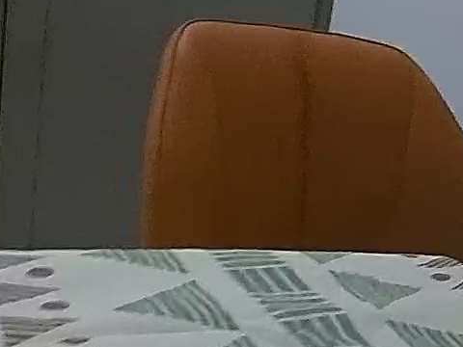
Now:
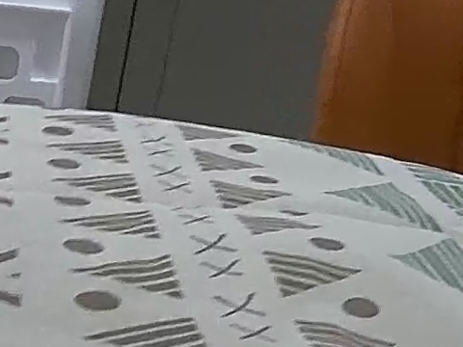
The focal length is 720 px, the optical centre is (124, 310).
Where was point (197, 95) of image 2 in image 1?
[72, 173]
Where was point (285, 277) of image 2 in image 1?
out of view
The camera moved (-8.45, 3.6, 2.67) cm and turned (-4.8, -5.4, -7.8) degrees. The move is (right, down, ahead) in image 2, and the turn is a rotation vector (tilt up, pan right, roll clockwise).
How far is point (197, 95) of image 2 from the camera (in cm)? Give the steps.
In image 1: (72, 173)
Lens distortion: too large to triangulate
Depth by eye ≈ 169.3 cm
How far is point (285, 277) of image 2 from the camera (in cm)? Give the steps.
In image 1: out of view, so can't triangulate
Depth by eye ≈ 33.1 cm
